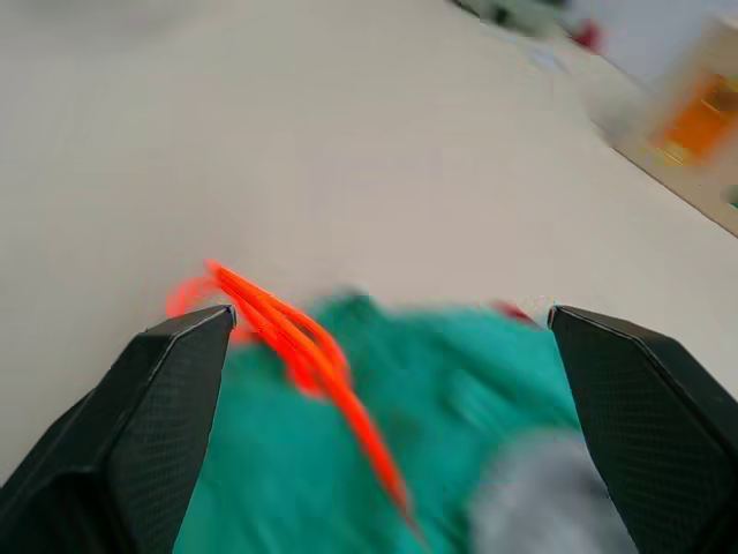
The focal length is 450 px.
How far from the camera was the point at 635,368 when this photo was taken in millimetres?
73

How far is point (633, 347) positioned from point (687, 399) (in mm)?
13

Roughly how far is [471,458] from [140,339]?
0.453 ft

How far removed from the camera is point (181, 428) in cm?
7.3

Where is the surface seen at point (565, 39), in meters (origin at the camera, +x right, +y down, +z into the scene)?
(0.315, -0.377, 0.729)

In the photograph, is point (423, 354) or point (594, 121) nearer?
point (423, 354)

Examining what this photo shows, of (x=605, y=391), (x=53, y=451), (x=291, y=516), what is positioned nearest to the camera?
(x=53, y=451)

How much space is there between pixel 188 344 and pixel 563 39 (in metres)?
0.83

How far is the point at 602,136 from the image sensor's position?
47.6cm

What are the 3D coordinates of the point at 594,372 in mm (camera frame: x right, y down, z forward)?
(42, 19, 86)

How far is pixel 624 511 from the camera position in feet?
0.25

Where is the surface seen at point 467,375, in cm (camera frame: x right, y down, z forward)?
(4.1, 4.3, 19.1)

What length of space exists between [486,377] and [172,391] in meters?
0.15

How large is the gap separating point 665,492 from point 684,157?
18.45 inches

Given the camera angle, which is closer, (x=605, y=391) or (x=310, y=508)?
(x=605, y=391)

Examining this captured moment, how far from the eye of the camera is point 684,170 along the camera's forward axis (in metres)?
0.43

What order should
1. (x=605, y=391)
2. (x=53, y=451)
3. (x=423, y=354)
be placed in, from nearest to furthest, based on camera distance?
1. (x=53, y=451)
2. (x=605, y=391)
3. (x=423, y=354)

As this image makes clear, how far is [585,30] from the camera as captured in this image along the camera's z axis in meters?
0.75

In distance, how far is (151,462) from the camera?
0.06 m

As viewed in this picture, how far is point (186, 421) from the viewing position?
75mm

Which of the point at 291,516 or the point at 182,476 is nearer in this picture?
the point at 182,476

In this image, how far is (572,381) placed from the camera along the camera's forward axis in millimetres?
98
